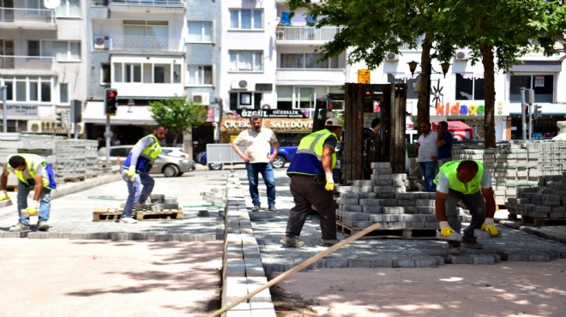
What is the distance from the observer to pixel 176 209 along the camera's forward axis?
12.6m

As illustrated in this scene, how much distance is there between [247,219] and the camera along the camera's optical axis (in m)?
10.3

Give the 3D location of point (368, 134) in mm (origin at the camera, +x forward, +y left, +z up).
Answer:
(11781, -1384, 396)

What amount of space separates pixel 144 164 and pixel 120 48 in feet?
115

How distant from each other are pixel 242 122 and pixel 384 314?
132 feet

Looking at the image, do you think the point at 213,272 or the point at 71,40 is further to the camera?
the point at 71,40

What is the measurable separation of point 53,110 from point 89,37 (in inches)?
206

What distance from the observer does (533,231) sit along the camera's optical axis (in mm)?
10125

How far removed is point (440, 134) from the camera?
48.9ft

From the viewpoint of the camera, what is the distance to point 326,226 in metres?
8.60

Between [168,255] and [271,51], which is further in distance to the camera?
[271,51]

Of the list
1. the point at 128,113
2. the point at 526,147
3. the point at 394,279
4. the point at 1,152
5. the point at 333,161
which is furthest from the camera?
the point at 128,113

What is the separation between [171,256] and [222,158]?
22104mm

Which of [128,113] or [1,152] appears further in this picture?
[128,113]

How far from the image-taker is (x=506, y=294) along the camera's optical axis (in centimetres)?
606

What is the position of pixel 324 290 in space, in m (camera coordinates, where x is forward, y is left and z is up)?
(6.26, -0.36, -1.13)

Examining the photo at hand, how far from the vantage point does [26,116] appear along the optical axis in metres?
44.3

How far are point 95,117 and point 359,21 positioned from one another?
2932 cm

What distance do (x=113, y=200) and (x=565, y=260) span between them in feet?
39.8

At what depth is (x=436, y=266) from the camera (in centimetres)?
740

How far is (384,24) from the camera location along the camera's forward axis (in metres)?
18.3

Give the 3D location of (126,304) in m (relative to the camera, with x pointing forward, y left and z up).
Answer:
(5.96, 1.28, -1.20)

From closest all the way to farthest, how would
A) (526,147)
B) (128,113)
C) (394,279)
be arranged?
(394,279), (526,147), (128,113)
